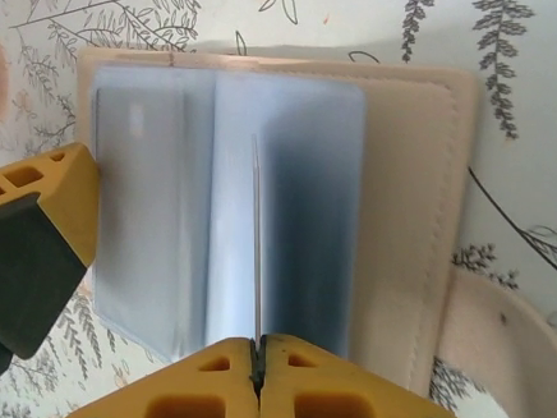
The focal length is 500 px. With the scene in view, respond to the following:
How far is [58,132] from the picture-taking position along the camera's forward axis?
230 mm

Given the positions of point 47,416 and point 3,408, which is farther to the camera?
point 3,408

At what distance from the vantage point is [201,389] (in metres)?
0.073

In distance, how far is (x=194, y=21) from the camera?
156mm

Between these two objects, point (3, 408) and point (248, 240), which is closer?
point (248, 240)

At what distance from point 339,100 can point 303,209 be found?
0.028m

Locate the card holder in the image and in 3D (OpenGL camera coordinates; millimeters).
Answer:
(409, 194), at (30, 3, -116)

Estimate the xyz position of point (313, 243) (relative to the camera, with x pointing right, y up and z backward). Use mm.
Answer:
(8, -8, -125)

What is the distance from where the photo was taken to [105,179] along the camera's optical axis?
18.3cm

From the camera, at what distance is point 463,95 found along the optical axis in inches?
4.11

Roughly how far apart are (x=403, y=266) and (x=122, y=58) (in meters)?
0.131

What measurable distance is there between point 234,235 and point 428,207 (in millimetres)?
56

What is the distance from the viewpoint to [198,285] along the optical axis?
160 mm

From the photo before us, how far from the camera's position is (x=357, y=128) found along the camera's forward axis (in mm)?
116

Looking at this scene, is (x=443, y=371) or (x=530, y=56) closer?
(x=530, y=56)

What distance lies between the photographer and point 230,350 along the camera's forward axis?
0.279 ft

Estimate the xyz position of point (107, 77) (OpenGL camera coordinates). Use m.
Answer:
(-0.062, 0.048, -0.178)

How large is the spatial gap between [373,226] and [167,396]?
6.8cm
